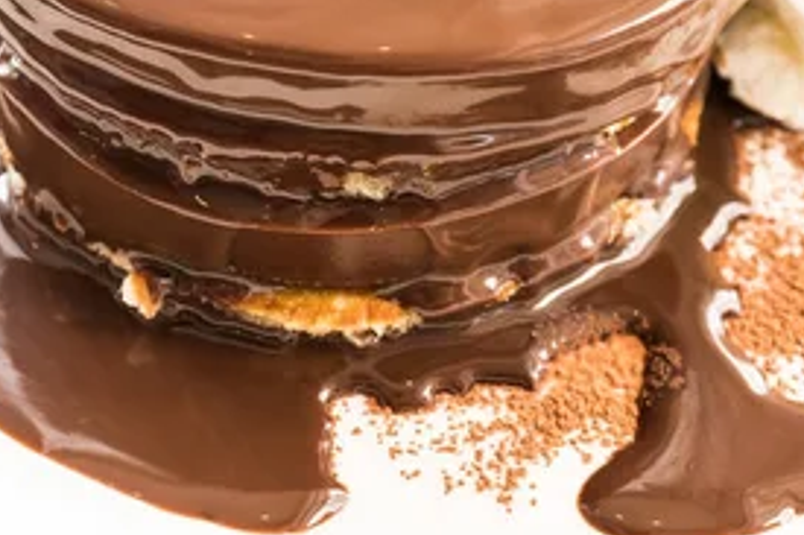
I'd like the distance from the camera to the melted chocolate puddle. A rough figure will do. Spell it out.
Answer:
thirty centimetres
